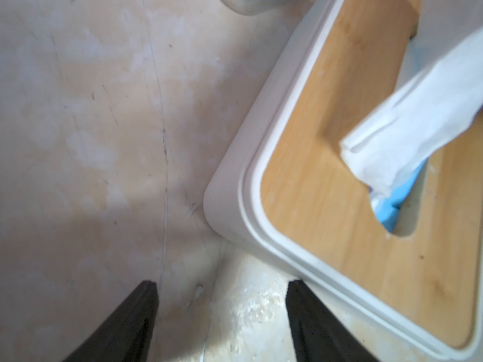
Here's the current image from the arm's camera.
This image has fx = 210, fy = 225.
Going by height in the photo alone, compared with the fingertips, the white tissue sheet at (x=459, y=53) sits higher.
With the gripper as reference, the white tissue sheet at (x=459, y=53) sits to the right.
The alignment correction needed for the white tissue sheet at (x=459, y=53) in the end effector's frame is 8 centimeters to the right and 9 centimeters up.
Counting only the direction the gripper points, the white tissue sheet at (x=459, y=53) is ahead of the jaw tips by 2 centimeters.
